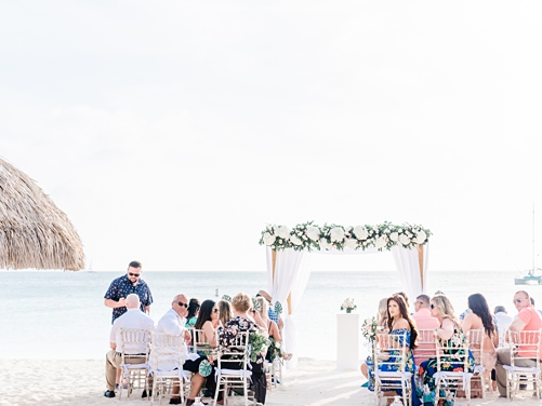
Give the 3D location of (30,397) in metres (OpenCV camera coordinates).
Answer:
(-3.19, 2.62, 9.15)

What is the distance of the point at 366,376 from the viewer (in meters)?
9.66

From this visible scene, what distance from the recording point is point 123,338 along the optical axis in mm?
8781

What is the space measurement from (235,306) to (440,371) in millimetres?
2752

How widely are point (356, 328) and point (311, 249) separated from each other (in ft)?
6.43

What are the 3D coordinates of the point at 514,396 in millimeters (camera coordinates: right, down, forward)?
(3343, 2668, 8728)

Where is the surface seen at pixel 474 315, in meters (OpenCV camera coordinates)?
(2.89, 1.61, 9.07)

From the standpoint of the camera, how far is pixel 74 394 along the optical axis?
9382 mm

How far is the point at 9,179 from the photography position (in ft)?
28.1

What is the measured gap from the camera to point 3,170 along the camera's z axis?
8609 millimetres

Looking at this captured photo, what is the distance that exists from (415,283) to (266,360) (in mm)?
4394

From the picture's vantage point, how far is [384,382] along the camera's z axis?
8196 millimetres

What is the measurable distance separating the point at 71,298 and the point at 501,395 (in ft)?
140

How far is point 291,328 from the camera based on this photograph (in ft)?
42.3

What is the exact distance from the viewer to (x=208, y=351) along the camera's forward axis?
8.64m

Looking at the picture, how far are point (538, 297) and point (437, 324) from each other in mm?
48127

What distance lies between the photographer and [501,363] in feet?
29.4
